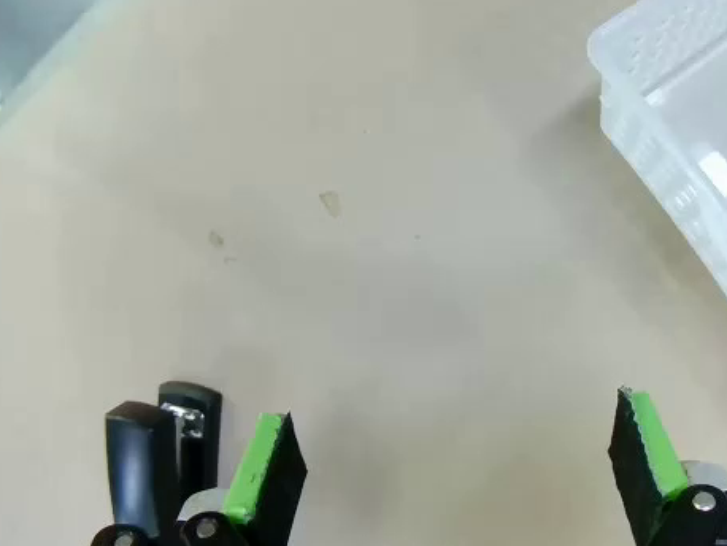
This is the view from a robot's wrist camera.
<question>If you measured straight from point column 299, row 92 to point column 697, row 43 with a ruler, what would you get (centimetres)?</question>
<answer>19.0 cm</answer>
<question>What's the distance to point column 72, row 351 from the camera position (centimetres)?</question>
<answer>29.2 cm</answer>
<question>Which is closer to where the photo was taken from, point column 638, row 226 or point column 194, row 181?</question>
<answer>point column 638, row 226</answer>
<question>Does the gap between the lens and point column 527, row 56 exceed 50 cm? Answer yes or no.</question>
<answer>no</answer>
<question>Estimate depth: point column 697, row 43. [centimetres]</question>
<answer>21.1 cm</answer>
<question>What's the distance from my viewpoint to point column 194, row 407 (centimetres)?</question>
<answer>25.5 cm</answer>
